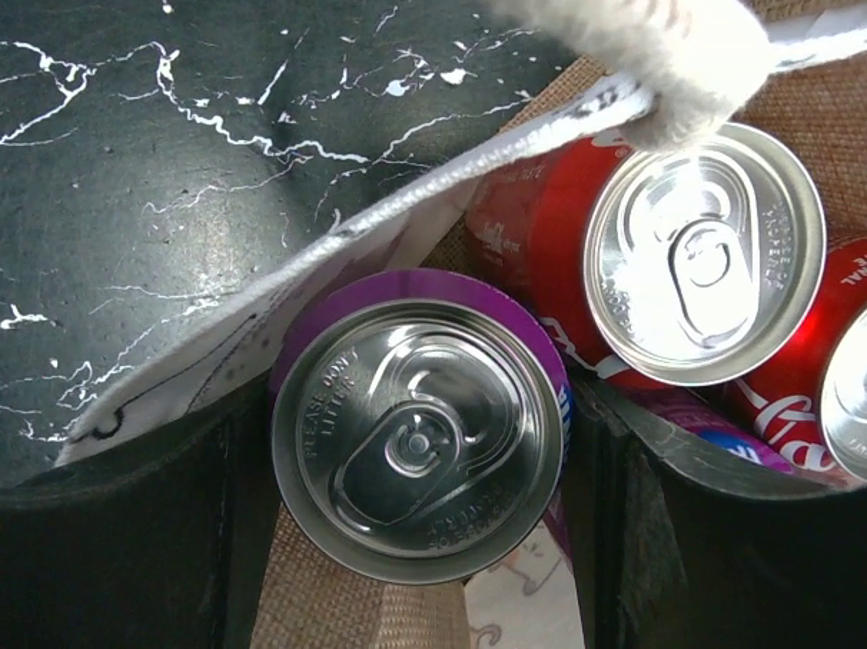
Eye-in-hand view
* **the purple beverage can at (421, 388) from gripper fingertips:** 4.9cm
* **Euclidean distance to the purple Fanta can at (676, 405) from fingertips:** 6.3cm
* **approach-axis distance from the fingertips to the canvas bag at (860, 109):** 2.4cm
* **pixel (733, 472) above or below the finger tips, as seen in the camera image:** Below
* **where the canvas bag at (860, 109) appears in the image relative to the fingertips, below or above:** Above
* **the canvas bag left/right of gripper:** Right
